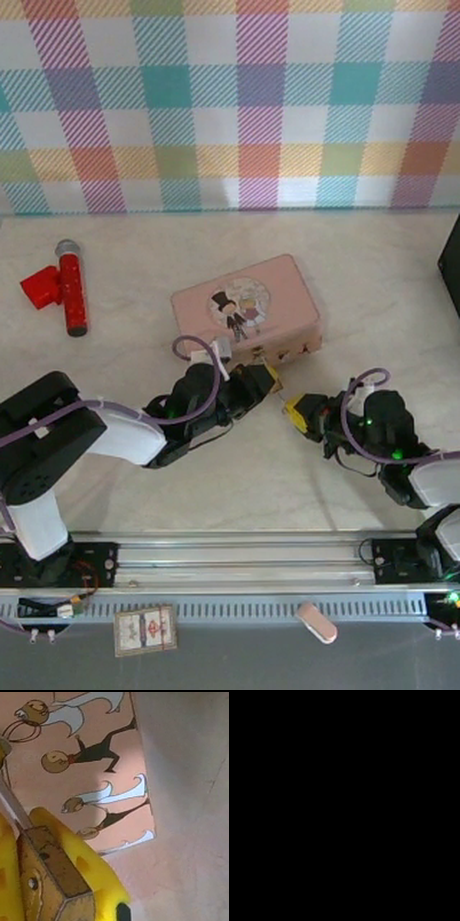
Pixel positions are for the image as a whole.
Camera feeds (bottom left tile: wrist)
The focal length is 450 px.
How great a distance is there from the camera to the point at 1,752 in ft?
0.511

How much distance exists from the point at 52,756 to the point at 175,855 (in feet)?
0.473

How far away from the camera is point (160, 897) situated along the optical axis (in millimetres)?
357

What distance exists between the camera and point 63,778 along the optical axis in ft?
0.597

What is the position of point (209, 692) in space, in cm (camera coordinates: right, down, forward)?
(3.8, -4.5, 18.6)

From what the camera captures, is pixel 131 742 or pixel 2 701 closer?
pixel 2 701

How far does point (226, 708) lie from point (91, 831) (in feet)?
0.279

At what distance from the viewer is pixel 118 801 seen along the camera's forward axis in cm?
20.9

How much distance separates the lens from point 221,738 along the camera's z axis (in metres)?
0.188

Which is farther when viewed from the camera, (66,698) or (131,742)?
(131,742)

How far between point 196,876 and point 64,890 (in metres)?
0.178

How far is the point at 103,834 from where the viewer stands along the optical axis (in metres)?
0.228

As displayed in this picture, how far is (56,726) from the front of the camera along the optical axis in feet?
0.523

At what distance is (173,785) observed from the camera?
25.5cm

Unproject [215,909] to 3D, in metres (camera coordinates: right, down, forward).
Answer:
(0.058, 0.058, 0.252)

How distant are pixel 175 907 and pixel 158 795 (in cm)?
9.3

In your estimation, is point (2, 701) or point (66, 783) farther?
point (66, 783)
